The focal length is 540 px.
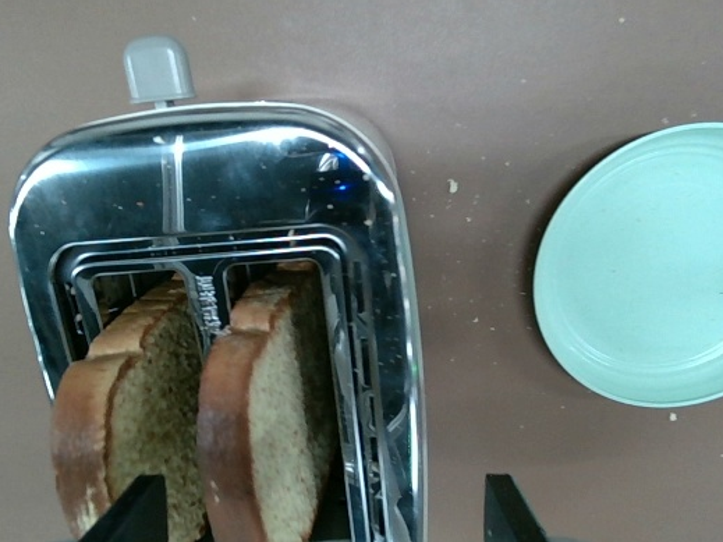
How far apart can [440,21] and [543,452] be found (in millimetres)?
330

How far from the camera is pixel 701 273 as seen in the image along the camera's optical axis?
14.83 inches

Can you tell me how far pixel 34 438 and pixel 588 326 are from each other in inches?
17.53

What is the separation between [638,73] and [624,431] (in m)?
0.267

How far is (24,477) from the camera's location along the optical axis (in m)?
0.447

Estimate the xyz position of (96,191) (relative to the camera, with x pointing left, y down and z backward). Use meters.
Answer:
(0.093, -0.028, -0.190)

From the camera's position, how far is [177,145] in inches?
7.31

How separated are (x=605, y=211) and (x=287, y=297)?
0.822 ft

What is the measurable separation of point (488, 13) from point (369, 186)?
21.1 centimetres

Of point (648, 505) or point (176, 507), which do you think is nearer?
point (176, 507)

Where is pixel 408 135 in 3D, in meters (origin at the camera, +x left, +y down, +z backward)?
(-0.031, -0.090, -0.360)

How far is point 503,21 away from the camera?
338 millimetres

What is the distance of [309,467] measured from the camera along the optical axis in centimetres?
23.0

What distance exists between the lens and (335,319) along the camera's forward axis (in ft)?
0.673

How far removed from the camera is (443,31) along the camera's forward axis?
340 mm

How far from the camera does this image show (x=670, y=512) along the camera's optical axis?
0.445 meters

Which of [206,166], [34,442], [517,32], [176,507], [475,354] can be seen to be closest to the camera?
[206,166]

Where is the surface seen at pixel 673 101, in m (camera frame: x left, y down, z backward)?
(-0.202, -0.110, -0.349)

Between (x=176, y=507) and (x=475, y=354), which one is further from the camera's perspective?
(x=475, y=354)

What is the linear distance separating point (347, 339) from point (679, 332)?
299mm

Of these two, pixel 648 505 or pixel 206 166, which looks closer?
pixel 206 166

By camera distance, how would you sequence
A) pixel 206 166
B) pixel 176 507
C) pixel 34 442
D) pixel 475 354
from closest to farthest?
1. pixel 206 166
2. pixel 176 507
3. pixel 475 354
4. pixel 34 442

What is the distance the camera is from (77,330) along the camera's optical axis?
20.9 centimetres
